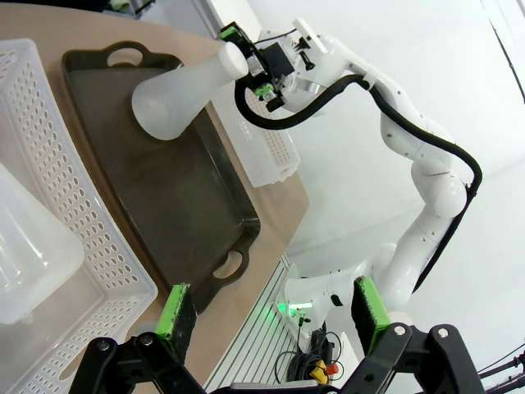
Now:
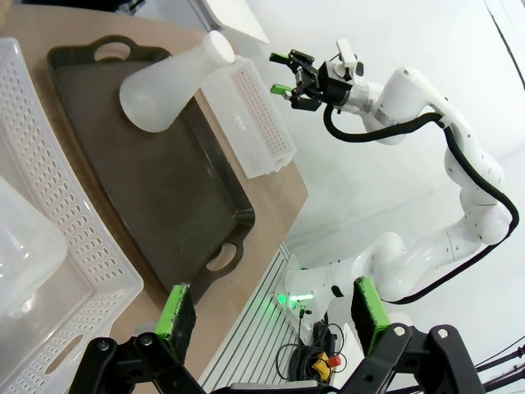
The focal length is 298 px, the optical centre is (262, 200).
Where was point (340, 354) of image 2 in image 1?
[338, 362]
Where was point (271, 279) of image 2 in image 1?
[271, 287]
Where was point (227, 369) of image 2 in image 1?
[228, 375]
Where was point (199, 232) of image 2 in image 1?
[207, 240]
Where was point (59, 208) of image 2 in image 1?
[73, 213]
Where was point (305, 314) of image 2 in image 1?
[304, 322]
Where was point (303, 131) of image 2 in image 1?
[305, 141]
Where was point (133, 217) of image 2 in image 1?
[143, 224]
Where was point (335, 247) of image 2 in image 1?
[334, 256]
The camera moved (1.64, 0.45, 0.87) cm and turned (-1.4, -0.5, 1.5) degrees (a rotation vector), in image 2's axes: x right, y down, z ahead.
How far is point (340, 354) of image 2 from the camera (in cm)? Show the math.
In image 1: (338, 362)
Lens distortion: too large to triangulate
Depth by eye ≈ 104.4 cm
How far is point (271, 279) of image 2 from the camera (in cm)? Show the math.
In image 1: (271, 287)
Lens distortion: small
With the camera's turn undone = (271, 287) rotated by (1.4, 0.5, -1.5) degrees = (276, 279)
Shift in x = 276 − 271 = 5 px, too small to triangulate
Depth by eye ≈ 90.9 cm
